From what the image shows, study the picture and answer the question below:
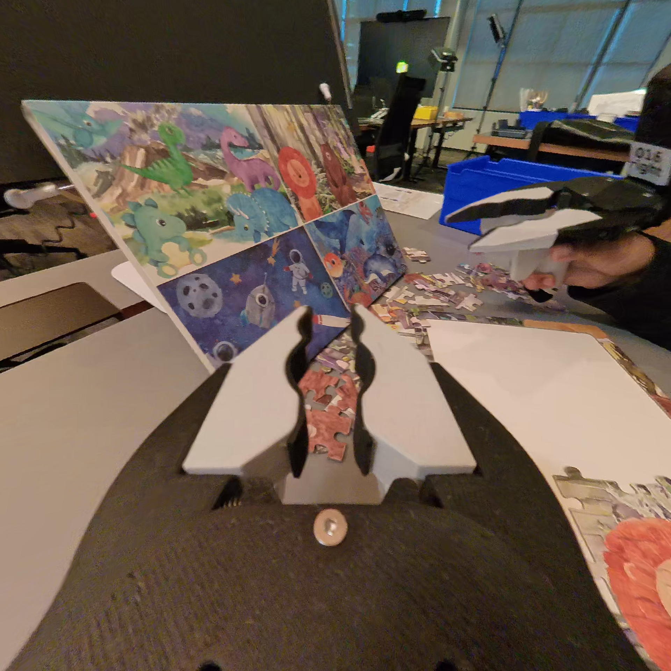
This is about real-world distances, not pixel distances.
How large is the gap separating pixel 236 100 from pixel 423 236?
365mm

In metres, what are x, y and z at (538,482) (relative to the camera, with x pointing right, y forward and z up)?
(0.044, 0.061, -0.032)

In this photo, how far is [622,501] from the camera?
18.4cm

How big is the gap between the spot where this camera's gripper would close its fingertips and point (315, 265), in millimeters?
142

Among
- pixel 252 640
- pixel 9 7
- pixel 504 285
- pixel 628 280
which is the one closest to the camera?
pixel 252 640

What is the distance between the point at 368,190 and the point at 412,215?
11.19 inches

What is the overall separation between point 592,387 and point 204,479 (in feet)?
1.085

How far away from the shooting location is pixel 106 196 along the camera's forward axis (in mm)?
168

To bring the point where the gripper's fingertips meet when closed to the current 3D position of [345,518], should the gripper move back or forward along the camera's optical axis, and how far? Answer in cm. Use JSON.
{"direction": "back", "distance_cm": 10.1}

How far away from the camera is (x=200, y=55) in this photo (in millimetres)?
236

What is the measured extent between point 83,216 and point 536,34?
6791 mm

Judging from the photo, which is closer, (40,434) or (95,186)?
(95,186)

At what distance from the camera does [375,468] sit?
74 mm

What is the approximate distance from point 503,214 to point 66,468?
41.3cm

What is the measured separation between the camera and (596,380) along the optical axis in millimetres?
266

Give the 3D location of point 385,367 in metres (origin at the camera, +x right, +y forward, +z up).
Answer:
(0.017, 0.093, -0.010)

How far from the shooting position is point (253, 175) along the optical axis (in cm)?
24.5

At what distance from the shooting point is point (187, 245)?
19.8 cm

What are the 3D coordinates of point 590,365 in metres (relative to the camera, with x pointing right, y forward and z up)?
(0.254, 0.280, -0.030)

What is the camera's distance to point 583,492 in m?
0.188

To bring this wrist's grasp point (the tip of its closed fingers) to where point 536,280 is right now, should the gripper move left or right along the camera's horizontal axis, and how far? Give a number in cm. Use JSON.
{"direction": "right", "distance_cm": 21.9}

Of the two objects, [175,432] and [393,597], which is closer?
[393,597]

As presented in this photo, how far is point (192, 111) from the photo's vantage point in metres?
0.214

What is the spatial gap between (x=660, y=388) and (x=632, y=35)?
22.540ft

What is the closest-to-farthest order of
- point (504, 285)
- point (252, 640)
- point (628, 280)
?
point (252, 640) → point (628, 280) → point (504, 285)

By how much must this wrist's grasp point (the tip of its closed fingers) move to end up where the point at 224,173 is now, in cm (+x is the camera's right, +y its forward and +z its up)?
(-8.9, 7.3, 11.6)

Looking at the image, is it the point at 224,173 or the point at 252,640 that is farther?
the point at 224,173
